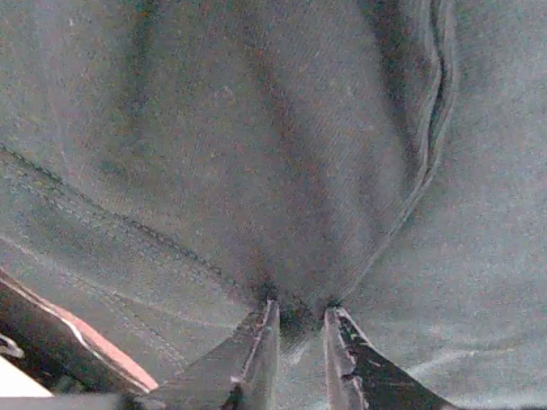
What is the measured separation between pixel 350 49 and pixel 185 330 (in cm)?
11.7

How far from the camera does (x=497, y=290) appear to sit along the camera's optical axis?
0.127m

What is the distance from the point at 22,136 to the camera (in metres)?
0.151

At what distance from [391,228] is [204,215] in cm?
5.3

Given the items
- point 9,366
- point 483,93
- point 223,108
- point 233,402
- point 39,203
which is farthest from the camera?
point 9,366

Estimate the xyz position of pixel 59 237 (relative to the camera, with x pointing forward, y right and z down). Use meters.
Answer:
(0.164, -0.067, 0.011)

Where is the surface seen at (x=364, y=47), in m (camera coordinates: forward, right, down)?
(0.103, 0.018, -0.031)

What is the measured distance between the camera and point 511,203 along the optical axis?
0.112 m

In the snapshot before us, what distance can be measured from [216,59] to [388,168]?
0.045m

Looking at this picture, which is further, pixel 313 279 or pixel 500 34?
pixel 313 279

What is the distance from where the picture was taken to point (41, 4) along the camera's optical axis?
11.9 centimetres

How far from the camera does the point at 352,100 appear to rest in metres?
0.109

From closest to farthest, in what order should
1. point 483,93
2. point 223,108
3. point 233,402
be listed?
1. point 233,402
2. point 483,93
3. point 223,108

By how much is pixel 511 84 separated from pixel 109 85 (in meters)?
0.089

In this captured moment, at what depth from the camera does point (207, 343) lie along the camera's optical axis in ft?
0.595

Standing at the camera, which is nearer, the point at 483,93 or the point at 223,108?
the point at 483,93

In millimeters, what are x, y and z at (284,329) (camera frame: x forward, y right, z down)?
(161, 4, 40)

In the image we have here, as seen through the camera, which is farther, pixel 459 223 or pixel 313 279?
pixel 313 279

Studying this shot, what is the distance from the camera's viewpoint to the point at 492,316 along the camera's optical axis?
0.434 feet

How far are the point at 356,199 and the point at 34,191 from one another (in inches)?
3.87

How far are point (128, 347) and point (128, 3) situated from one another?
5.21 inches

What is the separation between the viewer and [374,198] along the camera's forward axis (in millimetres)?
121

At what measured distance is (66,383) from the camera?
22.3 cm
